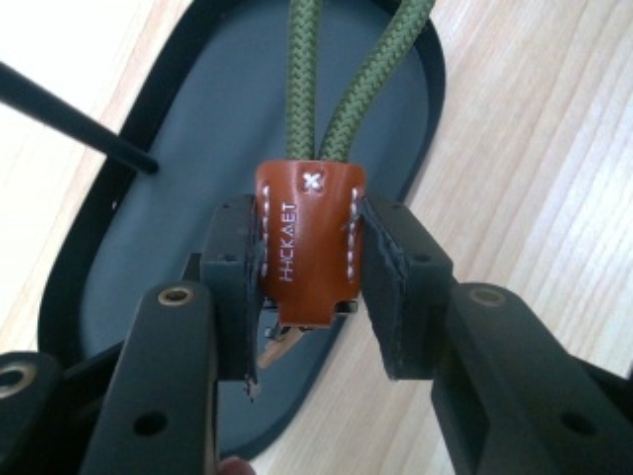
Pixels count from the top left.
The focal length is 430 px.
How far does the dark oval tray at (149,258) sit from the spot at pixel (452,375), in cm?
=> 21.5 cm
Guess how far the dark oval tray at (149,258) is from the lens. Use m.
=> 0.252 m
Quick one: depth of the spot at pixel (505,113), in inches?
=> 9.9 in
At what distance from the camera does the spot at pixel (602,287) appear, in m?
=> 0.244 m
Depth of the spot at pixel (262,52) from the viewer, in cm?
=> 25.8 cm
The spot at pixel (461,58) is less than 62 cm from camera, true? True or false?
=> true
